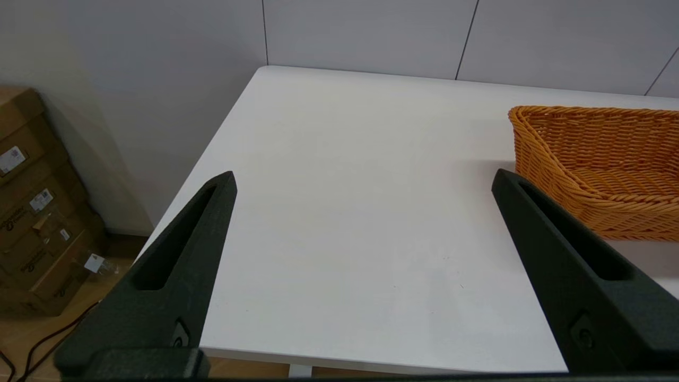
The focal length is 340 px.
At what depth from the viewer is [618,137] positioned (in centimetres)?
45.3

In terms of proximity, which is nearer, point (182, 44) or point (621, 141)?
point (621, 141)

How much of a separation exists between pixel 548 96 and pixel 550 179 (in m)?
0.442

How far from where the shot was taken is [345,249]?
364 millimetres

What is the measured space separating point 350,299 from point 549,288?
0.812 ft

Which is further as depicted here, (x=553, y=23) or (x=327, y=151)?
(x=553, y=23)

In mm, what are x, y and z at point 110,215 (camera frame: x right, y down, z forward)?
(-752, 63, 1090)

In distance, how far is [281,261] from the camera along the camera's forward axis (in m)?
0.347

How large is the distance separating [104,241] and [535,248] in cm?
135.9

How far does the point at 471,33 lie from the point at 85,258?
4.068 feet

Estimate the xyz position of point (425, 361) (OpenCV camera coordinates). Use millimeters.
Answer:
(67, 137, 283)

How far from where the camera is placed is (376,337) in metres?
0.295

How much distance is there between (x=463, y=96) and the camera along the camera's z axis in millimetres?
667

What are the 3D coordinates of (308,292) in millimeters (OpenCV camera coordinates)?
(-34, 91, 324)

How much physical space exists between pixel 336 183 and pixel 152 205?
0.832 metres

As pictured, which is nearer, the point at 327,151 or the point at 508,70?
the point at 327,151

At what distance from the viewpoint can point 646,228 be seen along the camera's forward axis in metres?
0.357

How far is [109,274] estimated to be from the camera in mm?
1094

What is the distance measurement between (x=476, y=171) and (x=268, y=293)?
33.3 cm

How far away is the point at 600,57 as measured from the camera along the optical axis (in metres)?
0.663

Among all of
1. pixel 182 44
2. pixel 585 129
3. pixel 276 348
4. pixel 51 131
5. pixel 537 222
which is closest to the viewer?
pixel 537 222

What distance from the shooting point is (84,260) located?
1056 millimetres

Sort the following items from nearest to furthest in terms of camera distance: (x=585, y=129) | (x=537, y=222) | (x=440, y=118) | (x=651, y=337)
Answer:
(x=651, y=337), (x=537, y=222), (x=585, y=129), (x=440, y=118)
